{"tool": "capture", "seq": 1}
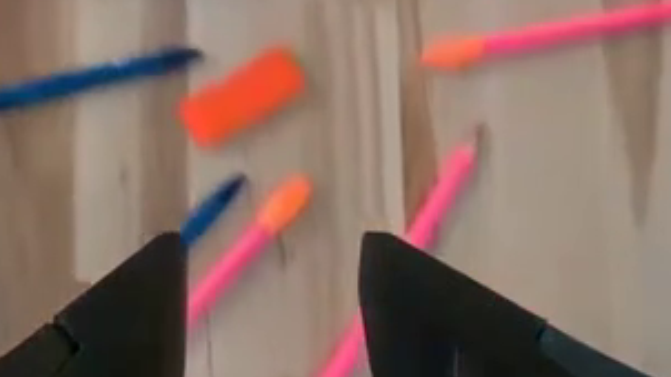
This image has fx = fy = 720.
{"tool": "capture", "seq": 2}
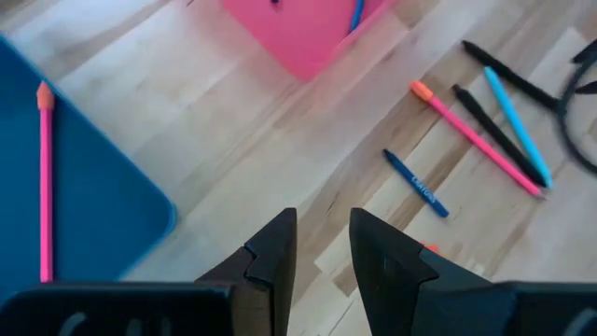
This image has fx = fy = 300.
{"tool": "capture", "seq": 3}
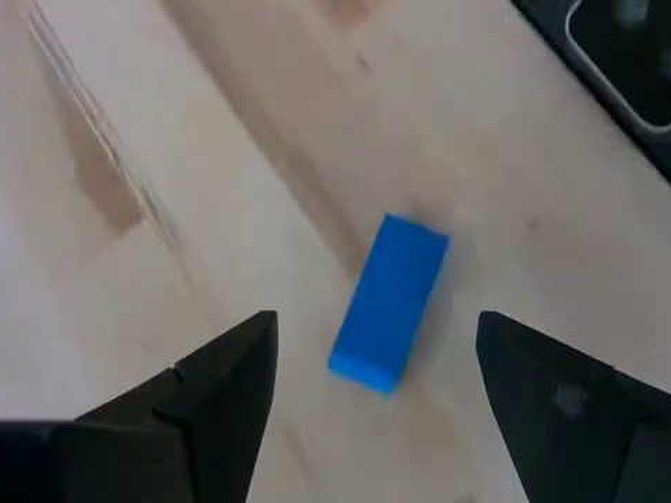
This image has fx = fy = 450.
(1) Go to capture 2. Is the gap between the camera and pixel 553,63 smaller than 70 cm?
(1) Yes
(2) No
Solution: 1
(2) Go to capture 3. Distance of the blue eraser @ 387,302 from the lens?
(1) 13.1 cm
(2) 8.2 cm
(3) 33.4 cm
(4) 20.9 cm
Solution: 1
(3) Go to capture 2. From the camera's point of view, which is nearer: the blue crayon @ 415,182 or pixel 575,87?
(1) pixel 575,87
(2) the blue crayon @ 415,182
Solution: 2
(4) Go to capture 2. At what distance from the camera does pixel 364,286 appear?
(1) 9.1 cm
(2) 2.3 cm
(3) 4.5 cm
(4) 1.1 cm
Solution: 1
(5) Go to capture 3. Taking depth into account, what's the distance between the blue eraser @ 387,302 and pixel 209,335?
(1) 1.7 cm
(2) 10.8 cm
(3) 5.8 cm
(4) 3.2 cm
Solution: 3
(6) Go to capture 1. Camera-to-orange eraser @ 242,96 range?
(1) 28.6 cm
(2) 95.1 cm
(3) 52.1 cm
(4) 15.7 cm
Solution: 1
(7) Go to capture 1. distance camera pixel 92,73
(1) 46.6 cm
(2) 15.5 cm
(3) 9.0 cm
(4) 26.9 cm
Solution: 4
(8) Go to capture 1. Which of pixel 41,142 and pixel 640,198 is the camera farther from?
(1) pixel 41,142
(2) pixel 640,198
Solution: 2
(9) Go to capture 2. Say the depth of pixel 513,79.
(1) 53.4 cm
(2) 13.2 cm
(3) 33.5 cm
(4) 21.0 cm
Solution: 3
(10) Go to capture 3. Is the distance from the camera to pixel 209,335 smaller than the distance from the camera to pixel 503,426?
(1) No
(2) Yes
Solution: 1
